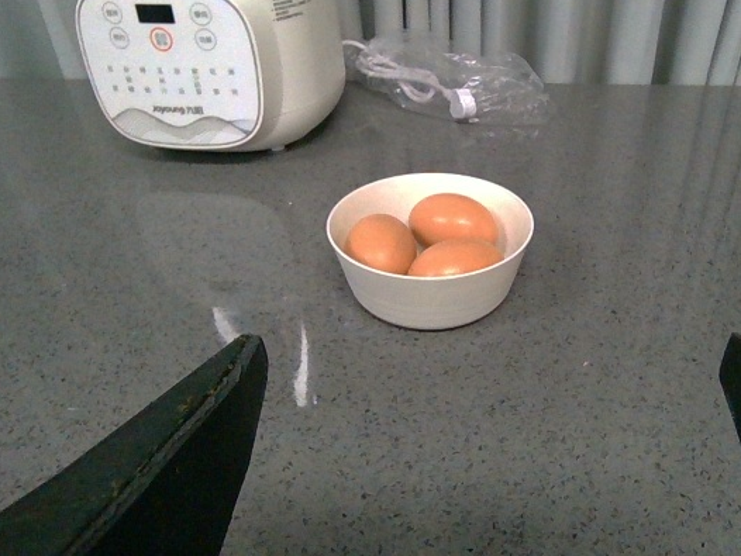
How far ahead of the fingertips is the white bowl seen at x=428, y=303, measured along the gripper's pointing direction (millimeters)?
154 millimeters
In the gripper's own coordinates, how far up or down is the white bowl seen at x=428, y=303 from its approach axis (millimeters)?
Down 109 millimeters
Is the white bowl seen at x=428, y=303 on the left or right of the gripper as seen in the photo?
Left
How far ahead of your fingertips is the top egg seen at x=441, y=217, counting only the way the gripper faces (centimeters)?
22.4 centimeters
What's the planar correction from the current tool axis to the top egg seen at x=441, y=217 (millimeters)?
Left 7 millimeters and down 99 millimeters
